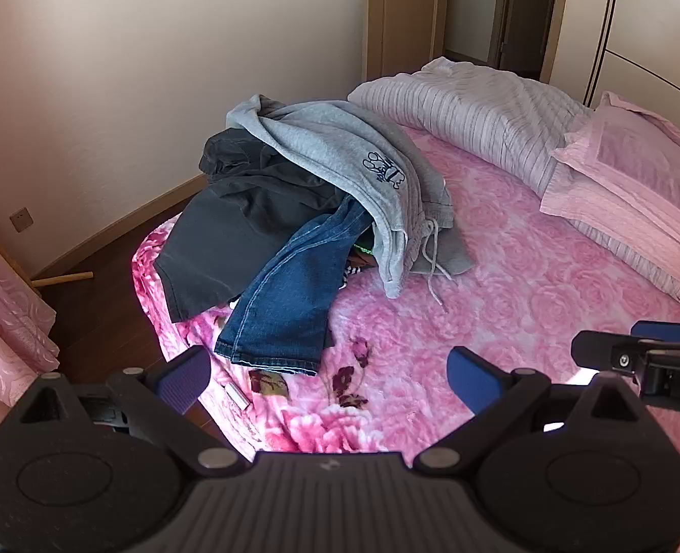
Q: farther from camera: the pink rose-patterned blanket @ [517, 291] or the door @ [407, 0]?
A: the door
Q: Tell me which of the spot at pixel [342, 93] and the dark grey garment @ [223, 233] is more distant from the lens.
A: the spot at pixel [342, 93]
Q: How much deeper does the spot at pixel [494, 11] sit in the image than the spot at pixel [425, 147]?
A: roughly 1206 mm
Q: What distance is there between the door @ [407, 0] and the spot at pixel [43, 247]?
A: roughly 2199 mm
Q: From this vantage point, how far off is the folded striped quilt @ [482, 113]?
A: roughly 874 mm
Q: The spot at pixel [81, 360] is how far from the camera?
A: roughly 1149 mm
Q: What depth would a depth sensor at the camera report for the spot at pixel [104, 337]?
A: roughly 1222 mm
